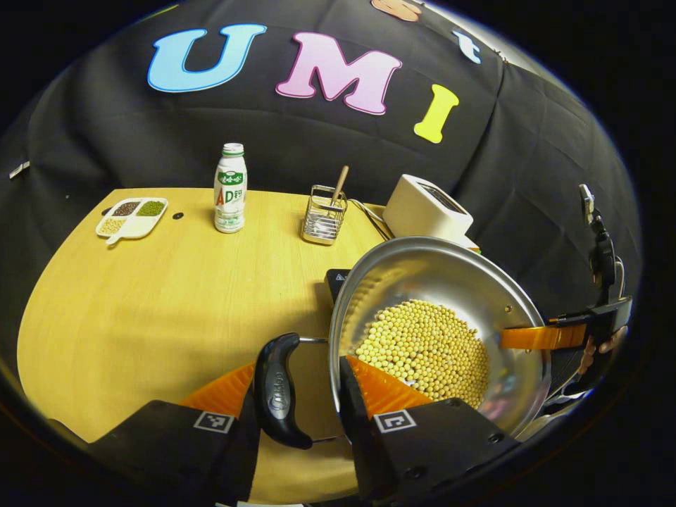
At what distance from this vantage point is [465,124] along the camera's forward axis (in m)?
0.683

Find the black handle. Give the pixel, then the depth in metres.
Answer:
[280, 390], 0.093 metres

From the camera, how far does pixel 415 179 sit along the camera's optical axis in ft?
1.822

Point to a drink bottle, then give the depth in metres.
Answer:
[230,188], 0.356 metres

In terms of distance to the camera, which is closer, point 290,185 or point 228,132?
point 228,132

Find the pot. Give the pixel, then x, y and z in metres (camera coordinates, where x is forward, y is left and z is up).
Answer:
(450, 282), at (0.277, -0.154, -0.042)

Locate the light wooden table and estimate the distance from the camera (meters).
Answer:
(147, 309), 0.234 meters

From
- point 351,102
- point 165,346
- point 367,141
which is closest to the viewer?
point 165,346

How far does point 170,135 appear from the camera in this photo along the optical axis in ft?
1.372

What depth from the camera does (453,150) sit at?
0.768 meters

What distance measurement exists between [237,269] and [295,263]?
10.8 cm

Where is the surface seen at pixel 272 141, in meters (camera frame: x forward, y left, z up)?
(0.573, 0.182, 0.382)

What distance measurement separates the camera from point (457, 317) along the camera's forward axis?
0.883 ft

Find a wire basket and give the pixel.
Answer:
[324,219]

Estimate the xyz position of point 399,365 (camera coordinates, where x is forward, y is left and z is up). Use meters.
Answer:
(0.194, -0.066, -0.124)

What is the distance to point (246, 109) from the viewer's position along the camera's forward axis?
0.470 metres

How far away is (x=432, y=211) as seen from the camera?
45.1cm

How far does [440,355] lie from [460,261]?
13.4 cm

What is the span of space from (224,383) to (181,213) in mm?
490

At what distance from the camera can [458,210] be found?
1.573ft

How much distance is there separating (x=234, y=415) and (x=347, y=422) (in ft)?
0.173

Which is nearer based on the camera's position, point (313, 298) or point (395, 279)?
point (395, 279)
